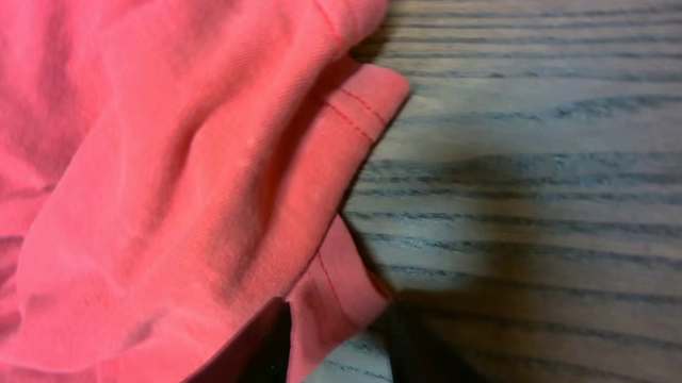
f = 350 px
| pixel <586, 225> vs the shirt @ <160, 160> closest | Pixel <586, 225> |
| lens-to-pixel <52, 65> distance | 6 in |
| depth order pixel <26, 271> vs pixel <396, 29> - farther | Pixel <26, 271> |
